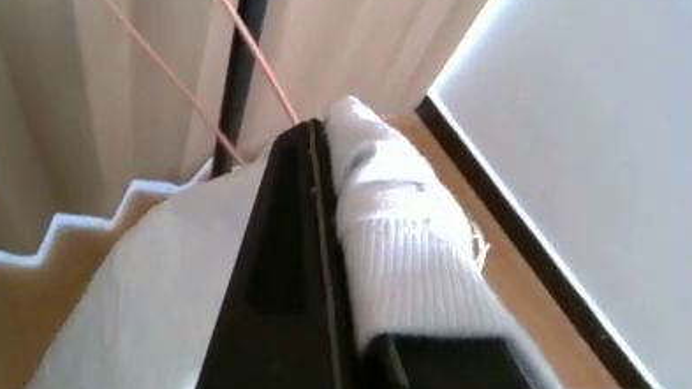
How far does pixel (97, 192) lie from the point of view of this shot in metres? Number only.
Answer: 1.30
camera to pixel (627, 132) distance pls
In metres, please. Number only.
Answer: 1.29
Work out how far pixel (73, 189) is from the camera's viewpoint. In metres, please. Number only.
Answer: 1.23
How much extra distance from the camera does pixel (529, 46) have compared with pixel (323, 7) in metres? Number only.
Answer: 0.32
